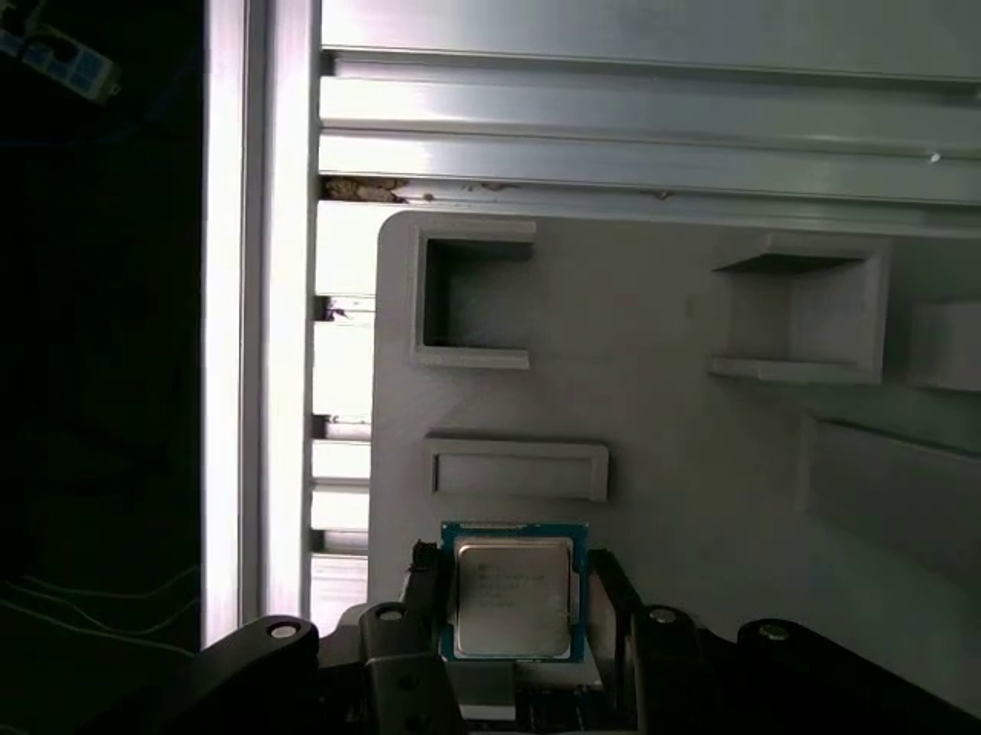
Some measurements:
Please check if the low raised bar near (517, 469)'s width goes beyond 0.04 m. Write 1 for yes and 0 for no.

0

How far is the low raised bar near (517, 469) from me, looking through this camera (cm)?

Its depth is about 19.0 cm.

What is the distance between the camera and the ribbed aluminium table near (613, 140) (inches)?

7.9 in.

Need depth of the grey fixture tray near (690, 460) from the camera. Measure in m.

The camera is 0.199 m from the grey fixture tray near (690, 460).

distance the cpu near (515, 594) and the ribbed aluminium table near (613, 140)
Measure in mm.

About 146 mm, straight-line.

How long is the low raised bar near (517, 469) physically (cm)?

About 5.6 cm.

